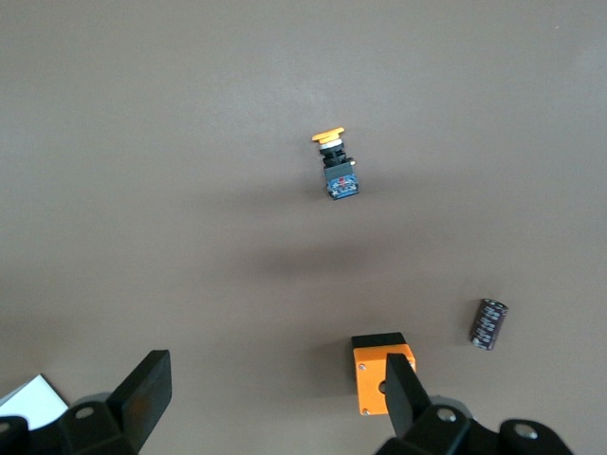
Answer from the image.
> What's the z-distance of the black cylinder at (488, 324) from the camera? Measure in m. Use a full sentence.
The black cylinder at (488, 324) sits 0.478 m from the camera.
> Report the point-to-point distance between the orange-yellow capped button at (336, 165) and the black cylinder at (488, 324). Measure in m. Use a full sentence.
The Euclidean distance from the orange-yellow capped button at (336, 165) to the black cylinder at (488, 324) measures 0.290 m.
> distance camera the point at (443, 28)
Measure in m. Use a full sentence.
Measured from the camera, the point at (443, 28) is 0.418 m away.
> If I'm looking through this camera, how far away is the point at (319, 94)? Measure in m. Use a full sentence.
The point at (319, 94) lies at roughly 0.437 m from the camera.
> At what distance from the camera does the point at (432, 22) appear? Measure in m. Use a full sentence.
In this image, the depth of the point at (432, 22) is roughly 0.417 m.
> what depth is the point at (227, 61) at
Measure in m. Use a full sentence.
The z-distance from the camera to the point at (227, 61) is 0.429 m.
> What's the z-distance of the orange-yellow capped button at (336, 165) from the camera? Measure in m. Use a full sentence.
From the lens, the orange-yellow capped button at (336, 165) is about 0.430 m away.
> 0.3 m — is the point at (217, 269) closer than that to the camera? True or false?
false
